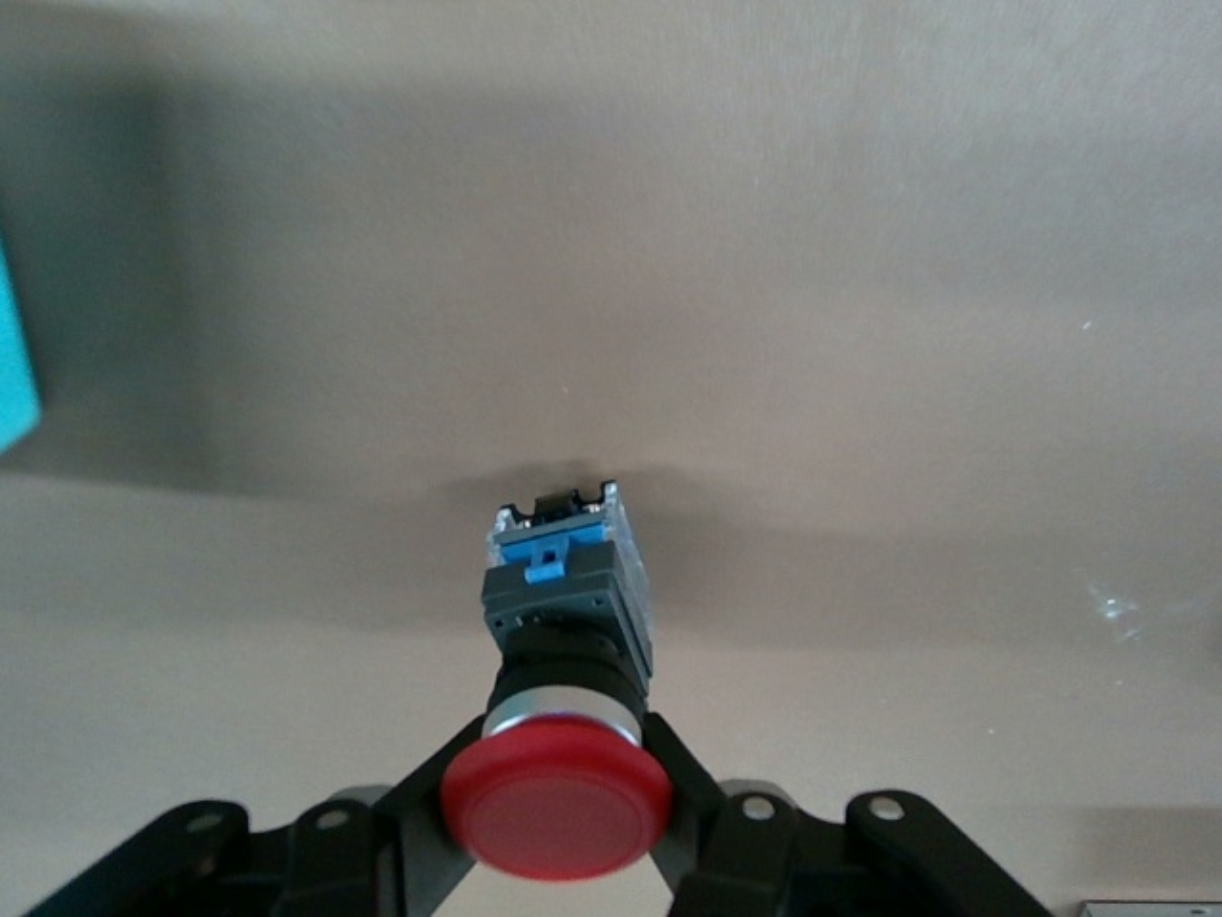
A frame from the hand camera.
**The red button at x=558, y=812 — how wide is it in reality in cm?**
3.8 centimeters

